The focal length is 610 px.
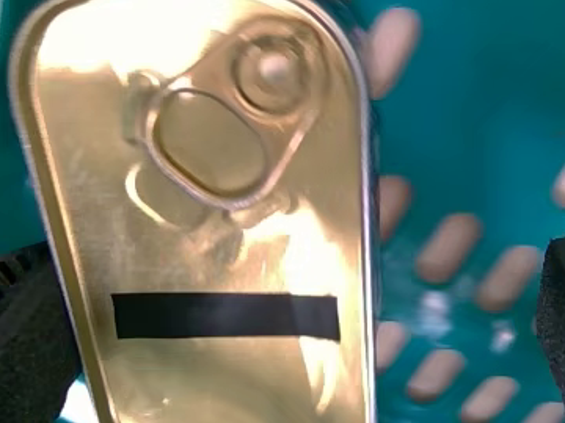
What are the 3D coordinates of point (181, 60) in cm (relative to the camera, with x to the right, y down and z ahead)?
(-1.4, -2.2, 8.9)

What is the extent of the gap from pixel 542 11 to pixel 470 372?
0.322 ft

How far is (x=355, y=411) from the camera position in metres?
0.102

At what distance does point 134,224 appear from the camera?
98 millimetres

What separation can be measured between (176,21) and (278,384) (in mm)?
59

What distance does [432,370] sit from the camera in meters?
0.169

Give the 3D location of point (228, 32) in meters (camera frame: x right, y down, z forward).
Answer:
(-0.007, -0.025, 0.087)

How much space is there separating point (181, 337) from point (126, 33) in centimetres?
4.8

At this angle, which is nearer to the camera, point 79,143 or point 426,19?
point 79,143

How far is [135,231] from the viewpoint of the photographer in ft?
0.323

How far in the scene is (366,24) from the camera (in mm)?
134

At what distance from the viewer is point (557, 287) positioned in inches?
4.17

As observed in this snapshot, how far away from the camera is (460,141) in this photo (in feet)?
0.462

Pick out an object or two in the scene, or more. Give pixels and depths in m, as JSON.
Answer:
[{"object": "upright-looking gold tin", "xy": [204, 242], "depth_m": 0.097}]

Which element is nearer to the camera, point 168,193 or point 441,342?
point 168,193

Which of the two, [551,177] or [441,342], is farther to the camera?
[441,342]

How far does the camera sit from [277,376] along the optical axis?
0.334ft
